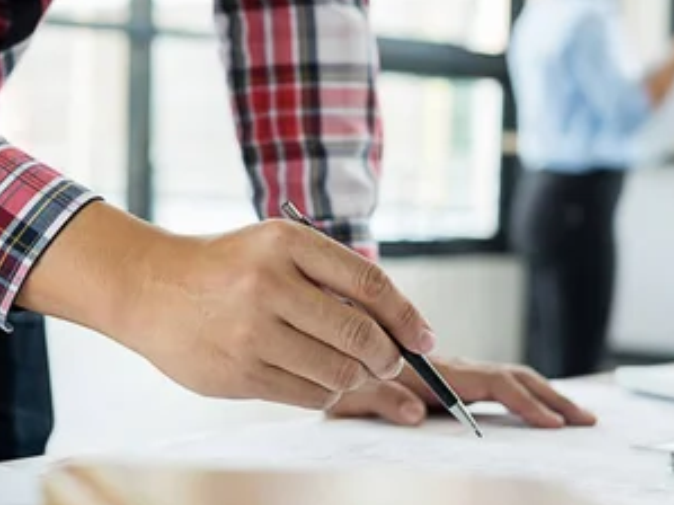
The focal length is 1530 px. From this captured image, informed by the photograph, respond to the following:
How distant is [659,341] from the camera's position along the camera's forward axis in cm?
494

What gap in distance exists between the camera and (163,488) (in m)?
0.44

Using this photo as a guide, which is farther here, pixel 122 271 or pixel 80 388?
pixel 80 388

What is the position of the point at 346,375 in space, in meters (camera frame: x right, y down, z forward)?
(0.01, 0.07, 0.88)

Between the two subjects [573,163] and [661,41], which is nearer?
[573,163]

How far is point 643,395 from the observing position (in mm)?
1360

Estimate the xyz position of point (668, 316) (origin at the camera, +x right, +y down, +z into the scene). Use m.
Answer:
(1.06, 0.21, 4.91)

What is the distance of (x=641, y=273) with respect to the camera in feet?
16.3

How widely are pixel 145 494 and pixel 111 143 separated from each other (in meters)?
3.24

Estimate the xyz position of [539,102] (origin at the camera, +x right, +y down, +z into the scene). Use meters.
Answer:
(0.53, -0.39, 3.98)

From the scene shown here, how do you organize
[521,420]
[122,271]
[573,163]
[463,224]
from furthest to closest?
[463,224]
[573,163]
[521,420]
[122,271]

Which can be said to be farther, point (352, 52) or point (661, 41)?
point (661, 41)

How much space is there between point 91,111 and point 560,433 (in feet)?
8.41

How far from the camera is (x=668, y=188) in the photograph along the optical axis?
4902mm

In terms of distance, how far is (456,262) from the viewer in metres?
4.75

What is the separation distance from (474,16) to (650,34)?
656 millimetres

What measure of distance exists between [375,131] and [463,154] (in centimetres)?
354

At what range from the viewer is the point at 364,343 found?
860 mm

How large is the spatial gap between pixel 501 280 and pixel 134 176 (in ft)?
5.55

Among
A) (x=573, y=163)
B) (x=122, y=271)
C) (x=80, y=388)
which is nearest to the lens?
(x=122, y=271)

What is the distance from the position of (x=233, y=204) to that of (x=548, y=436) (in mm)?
2887

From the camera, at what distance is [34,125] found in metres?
3.40

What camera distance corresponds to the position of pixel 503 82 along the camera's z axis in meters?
5.06
